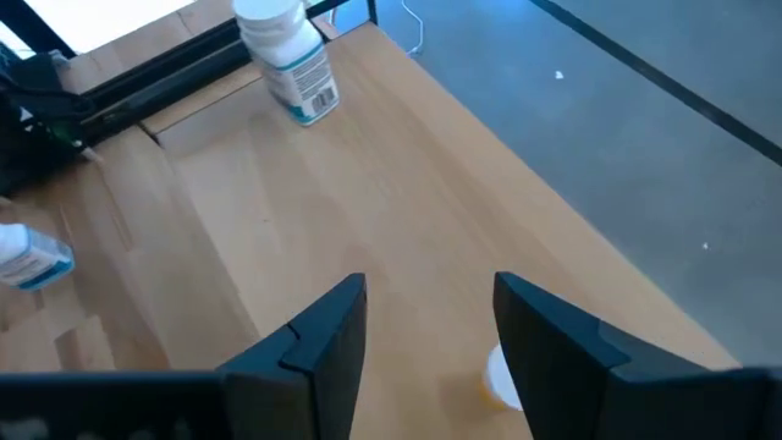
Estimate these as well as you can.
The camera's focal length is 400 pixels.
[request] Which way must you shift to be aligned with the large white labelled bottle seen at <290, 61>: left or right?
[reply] left
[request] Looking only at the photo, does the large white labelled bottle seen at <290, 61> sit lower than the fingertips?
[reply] no
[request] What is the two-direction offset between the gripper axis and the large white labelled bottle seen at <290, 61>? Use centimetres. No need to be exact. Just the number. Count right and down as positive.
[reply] (-8, -6)
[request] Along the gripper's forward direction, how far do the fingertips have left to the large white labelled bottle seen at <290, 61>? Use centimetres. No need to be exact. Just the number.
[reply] 17
